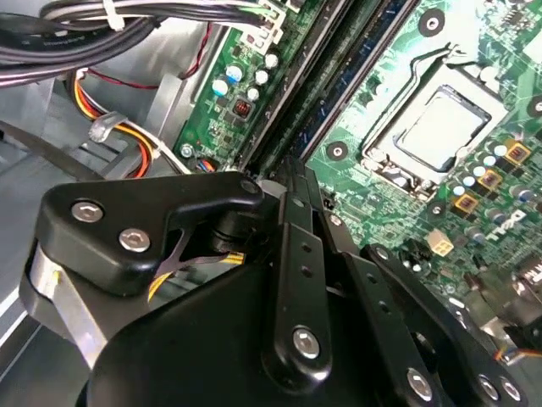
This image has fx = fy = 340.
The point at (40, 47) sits 10.8 centimetres from the camera.
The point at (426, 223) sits 21.3 centimetres from the camera.
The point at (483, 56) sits 16.1 centimetres from the camera.
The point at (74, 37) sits 11.3 centimetres from the camera.
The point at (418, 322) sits 10.2 centimetres from the camera.
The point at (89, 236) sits 6.9 centimetres from the camera.
